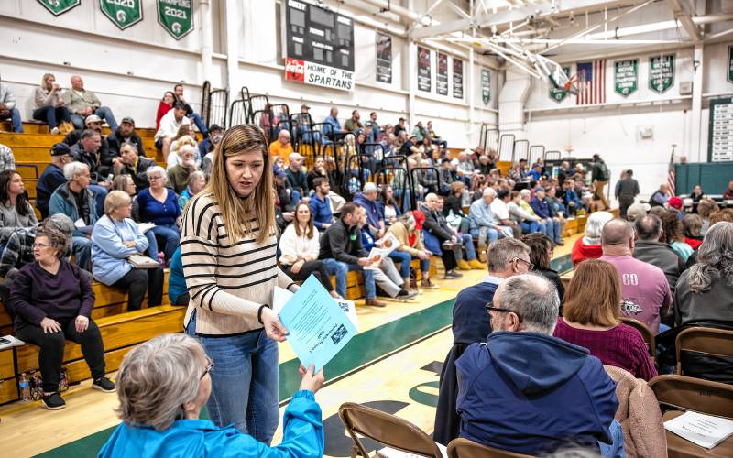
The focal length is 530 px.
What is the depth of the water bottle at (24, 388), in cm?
348.0
